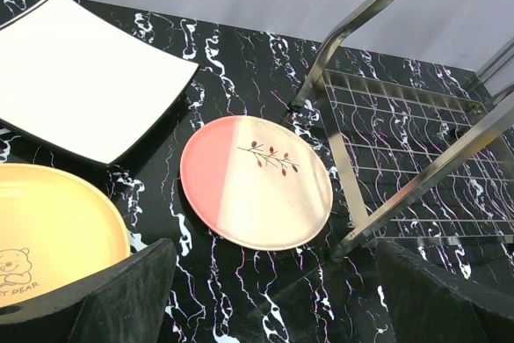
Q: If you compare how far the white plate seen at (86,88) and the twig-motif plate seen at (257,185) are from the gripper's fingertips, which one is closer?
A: The twig-motif plate.
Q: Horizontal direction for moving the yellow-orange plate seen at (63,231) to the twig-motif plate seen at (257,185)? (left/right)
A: Right.
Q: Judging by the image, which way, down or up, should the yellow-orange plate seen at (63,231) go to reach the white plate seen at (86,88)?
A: Up.
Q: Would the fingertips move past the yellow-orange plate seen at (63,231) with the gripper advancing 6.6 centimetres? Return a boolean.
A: False
